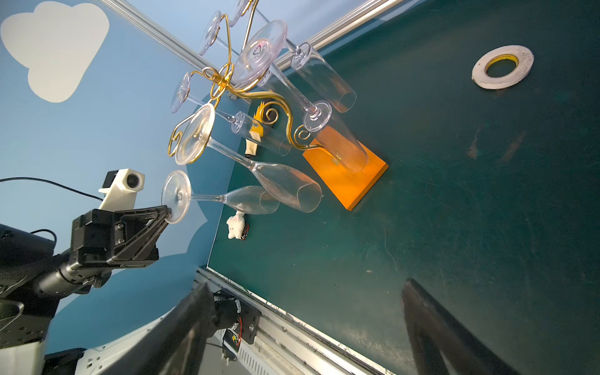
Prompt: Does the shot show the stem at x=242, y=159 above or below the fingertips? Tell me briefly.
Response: In the shot, the stem at x=242, y=159 is above the fingertips.

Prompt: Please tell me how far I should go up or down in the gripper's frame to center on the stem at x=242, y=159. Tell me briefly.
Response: Move the gripper 3.0 centimetres down.

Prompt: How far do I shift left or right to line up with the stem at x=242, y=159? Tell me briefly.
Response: Something like 7.9 centimetres left.

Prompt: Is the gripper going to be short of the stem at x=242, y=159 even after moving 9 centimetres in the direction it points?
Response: Yes

